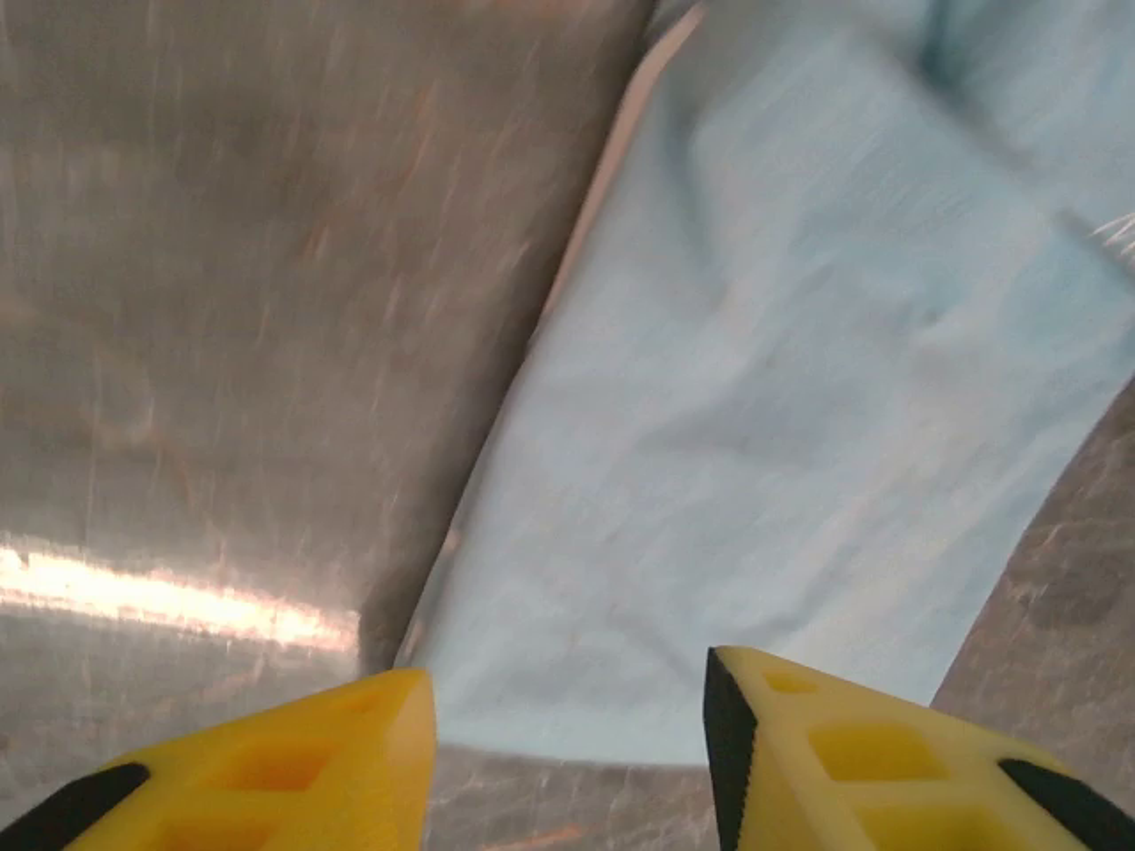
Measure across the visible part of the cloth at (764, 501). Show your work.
Real size: about 21.6 cm
Opposite edges: (641, 761), (964, 80)
Apparent size = sqrt((964 - 641)^2 + (761 - 80)^2) = 754 px
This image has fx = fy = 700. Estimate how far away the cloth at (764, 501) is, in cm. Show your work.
Depth = focal length * real size / apparent size = 700 * 21.6 / 754 = 20.1 cm
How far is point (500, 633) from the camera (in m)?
0.181
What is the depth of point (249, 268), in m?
0.143
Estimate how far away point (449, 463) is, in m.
0.176
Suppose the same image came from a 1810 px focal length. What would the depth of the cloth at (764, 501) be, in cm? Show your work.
Depth = focal length * real size / apparent size = 1810 * 21.6 / 754 = 51.9 cm
